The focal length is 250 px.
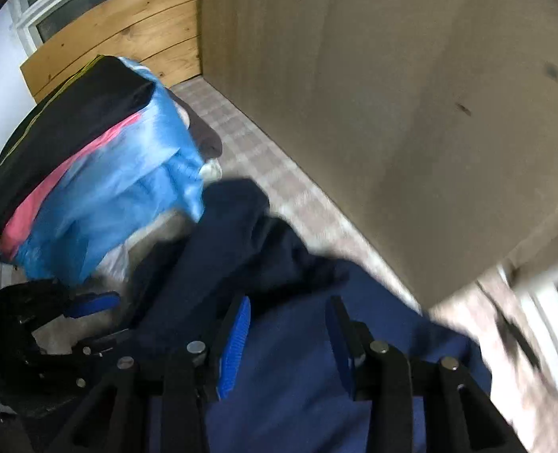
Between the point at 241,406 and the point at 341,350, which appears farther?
the point at 241,406

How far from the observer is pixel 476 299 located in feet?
0.540

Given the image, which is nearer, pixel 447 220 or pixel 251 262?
pixel 447 220

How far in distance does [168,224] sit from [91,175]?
9.9 cm

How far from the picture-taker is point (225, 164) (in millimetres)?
269

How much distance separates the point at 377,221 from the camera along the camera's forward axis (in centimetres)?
19.4

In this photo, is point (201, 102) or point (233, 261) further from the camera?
point (201, 102)

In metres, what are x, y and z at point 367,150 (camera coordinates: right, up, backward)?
(0.067, 0.059, -0.174)

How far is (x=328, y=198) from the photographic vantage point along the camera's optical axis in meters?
0.237

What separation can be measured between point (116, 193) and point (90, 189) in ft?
0.073

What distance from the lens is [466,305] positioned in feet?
0.539

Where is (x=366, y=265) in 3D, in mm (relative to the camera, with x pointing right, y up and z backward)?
(75, -33, -200)

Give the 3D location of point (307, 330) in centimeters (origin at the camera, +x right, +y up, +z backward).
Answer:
(2.0, -7.4, -16.3)

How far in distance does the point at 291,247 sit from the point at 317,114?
120 millimetres

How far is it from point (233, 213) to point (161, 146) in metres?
0.086

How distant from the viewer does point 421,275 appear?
0.566ft

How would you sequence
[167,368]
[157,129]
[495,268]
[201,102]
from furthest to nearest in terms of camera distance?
[201,102], [157,129], [495,268], [167,368]

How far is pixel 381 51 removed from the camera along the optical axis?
116 mm

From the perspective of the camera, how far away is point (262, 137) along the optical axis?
28.7 centimetres

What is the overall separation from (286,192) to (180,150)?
110mm

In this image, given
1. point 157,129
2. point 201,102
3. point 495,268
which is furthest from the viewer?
point 201,102

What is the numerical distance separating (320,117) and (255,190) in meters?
0.091

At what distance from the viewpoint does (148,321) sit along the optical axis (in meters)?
0.164
